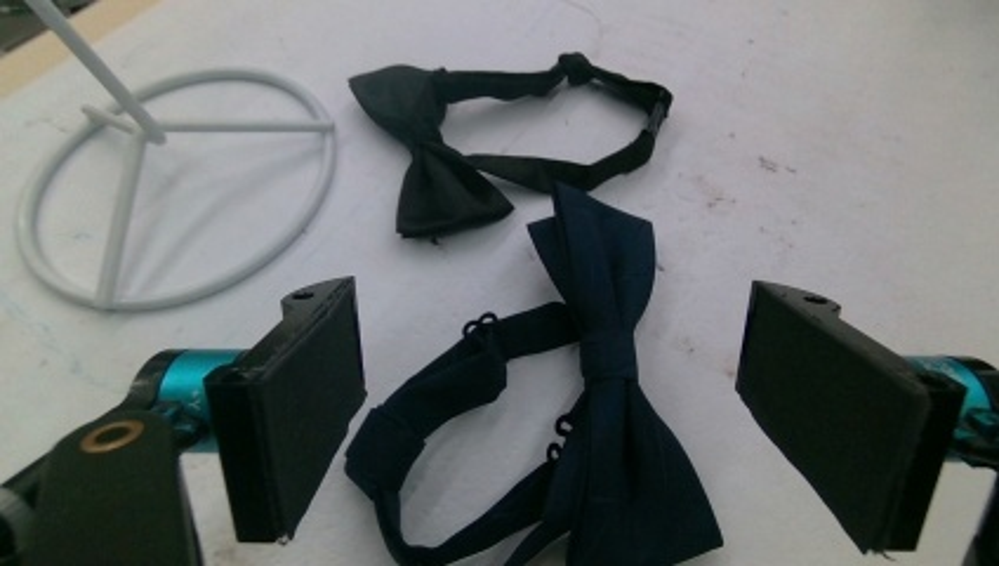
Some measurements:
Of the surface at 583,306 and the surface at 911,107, the surface at 583,306 is higher.
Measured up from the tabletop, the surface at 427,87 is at 1.9 cm.
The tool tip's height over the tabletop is 6.9 cm.
